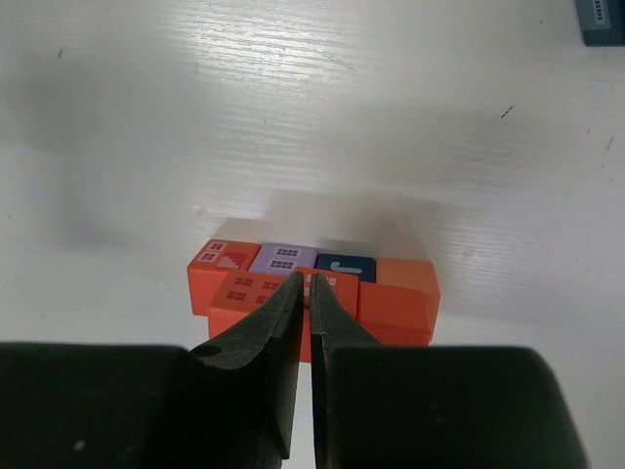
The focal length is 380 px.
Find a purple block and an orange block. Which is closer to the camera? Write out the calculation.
Purple block: pixel (283, 258), depth ≈ 19.3 cm
Orange block: pixel (401, 292), depth ≈ 16.8 cm
Depths: 16.8 < 19.3
Answer: orange block
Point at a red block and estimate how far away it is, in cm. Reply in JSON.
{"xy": [221, 262], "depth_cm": 18.7}
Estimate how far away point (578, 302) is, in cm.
19.8
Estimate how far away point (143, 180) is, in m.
0.20
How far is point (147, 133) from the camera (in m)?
0.19
